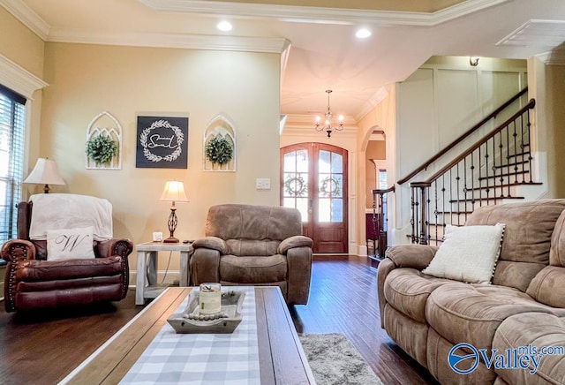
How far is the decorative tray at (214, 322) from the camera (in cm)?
132.6
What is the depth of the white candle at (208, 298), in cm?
142.6
